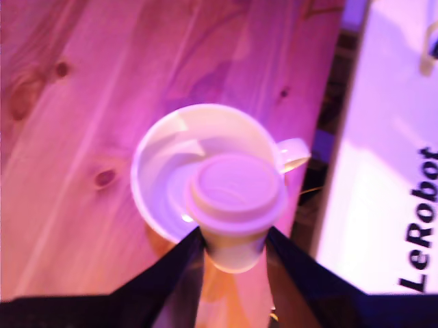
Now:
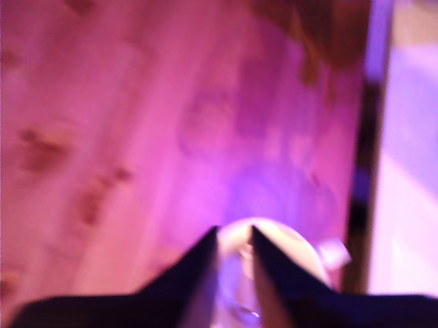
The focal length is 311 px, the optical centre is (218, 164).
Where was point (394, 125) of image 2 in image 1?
[370, 41]
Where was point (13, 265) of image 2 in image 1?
out of view
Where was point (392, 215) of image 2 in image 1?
[356, 135]
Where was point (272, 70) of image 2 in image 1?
out of view
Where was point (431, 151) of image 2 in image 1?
[405, 72]
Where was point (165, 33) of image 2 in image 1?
out of view
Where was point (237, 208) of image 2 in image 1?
hidden
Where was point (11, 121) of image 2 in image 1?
out of view
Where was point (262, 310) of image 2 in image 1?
on the gripper
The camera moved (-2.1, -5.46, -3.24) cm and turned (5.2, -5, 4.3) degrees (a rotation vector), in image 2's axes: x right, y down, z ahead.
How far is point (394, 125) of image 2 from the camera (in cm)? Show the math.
Same point in image 1: (370, 41)
Lens distortion: small
Without the rotation = (370, 41) rotated by (-5.2, 5, -4.3) degrees = (390, 56)
Shift in y = 56 - 125 = -69 px
Pixels from centre = 56 - 164 = -108 px
Depth = (focal length · move down - pixels from centre · move ahead) / shift = (311 · (-5.46) - (-108) · (-3.24)) / (-69) = (-1698.06 - 349.92) / (-69) = -2047.98 / (-69) = 29.7 cm
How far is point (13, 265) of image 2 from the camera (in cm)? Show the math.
Same point in image 1: out of view, so can't triangulate
Depth by eye ≈ 28.4 cm
